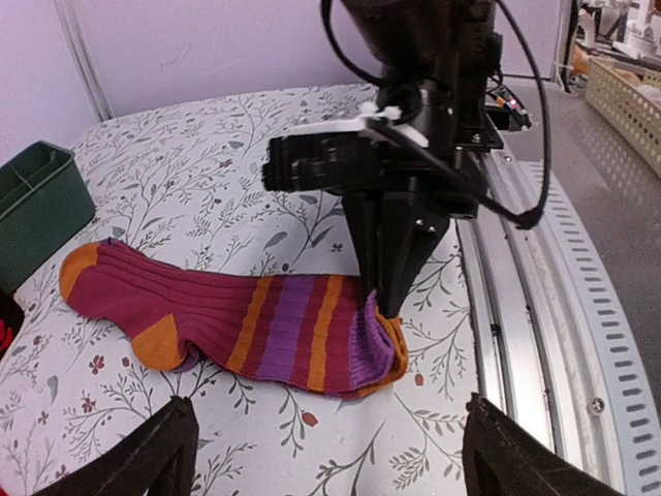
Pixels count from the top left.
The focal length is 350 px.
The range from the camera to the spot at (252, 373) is two hundred six millimetres.
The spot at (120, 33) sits five hundred eighty-three millimetres from the camera.
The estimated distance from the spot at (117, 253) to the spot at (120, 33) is six hundred twelve millimetres.
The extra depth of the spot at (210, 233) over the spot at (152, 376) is one hundred five millimetres.
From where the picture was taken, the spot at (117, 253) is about two hundred eighty-five millimetres away.
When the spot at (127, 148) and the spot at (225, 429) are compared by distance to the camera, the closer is the spot at (225, 429).
